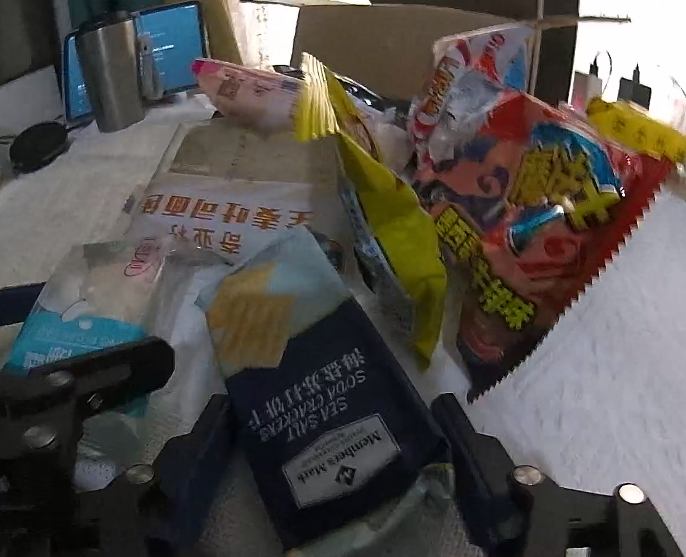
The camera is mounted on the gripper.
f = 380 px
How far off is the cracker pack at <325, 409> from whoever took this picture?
9.6 centimetres.
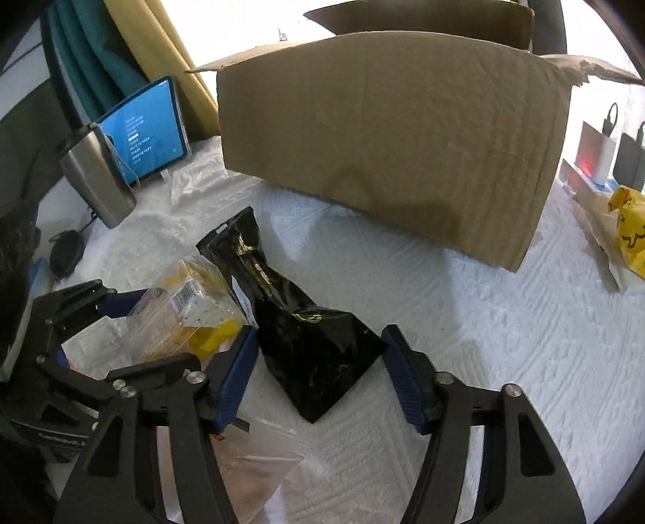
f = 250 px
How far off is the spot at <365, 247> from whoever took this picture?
16.4 centimetres.
